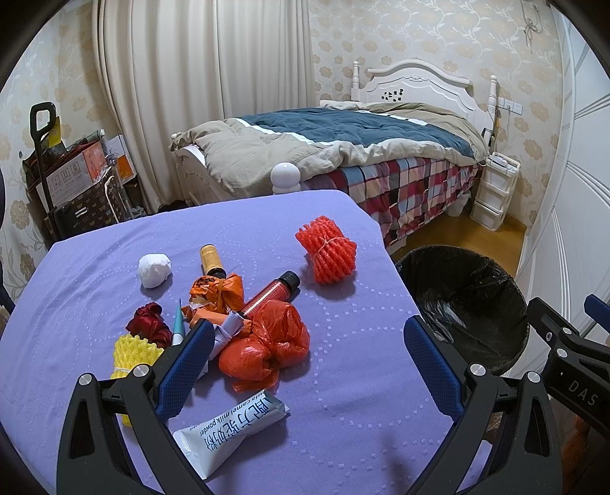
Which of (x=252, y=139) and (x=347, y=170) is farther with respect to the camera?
(x=252, y=139)

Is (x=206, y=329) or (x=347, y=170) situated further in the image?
(x=347, y=170)

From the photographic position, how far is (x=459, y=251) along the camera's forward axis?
39.2 cm

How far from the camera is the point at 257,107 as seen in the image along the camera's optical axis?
6.095ft

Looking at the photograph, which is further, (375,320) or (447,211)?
(447,211)

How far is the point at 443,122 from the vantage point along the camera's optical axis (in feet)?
4.203

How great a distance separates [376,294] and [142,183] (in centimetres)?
196.2

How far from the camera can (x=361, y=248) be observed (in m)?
0.286

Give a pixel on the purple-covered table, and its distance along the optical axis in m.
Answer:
[343,381], 0.161 m

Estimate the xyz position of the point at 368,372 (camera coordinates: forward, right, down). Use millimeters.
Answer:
(164, 48, 93)

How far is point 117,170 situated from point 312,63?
2.149 m

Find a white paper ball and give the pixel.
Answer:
(154,270)

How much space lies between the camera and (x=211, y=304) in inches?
7.74

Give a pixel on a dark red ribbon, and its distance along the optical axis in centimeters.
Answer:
(150, 324), 18.0 centimeters

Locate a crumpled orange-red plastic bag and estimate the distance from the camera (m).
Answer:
(266,343), 0.161 m

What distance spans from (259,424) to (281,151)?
0.550 meters

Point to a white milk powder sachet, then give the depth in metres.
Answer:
(228, 430), 0.106 metres

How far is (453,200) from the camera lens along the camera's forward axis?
3.970ft

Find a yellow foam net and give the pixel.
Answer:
[135,354]

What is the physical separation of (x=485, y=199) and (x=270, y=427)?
194.5cm

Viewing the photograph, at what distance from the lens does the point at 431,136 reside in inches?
33.64

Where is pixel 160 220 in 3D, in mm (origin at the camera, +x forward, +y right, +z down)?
(384, -285, -69)

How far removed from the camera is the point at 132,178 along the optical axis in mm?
1299
